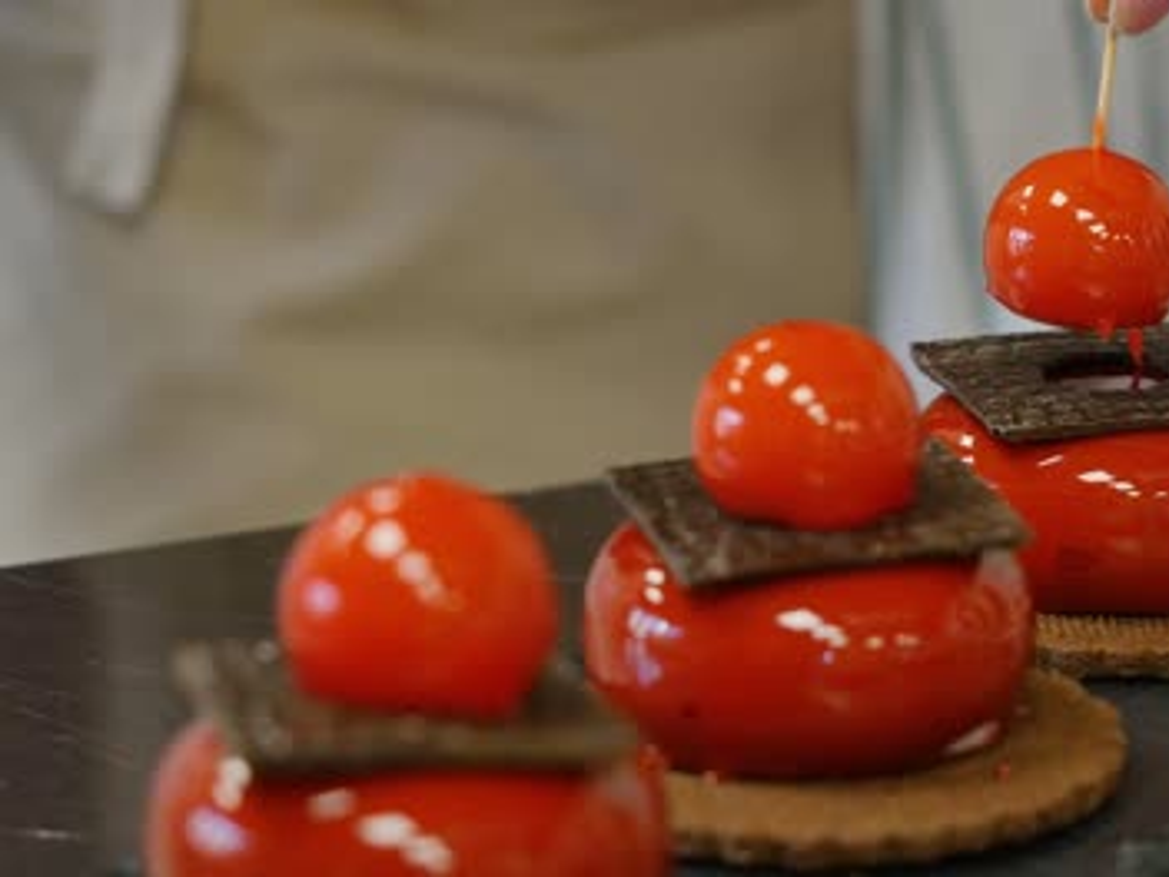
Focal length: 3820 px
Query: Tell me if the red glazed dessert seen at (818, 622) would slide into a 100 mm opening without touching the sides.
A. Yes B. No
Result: A.
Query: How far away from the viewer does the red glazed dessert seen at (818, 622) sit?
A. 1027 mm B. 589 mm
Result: B.
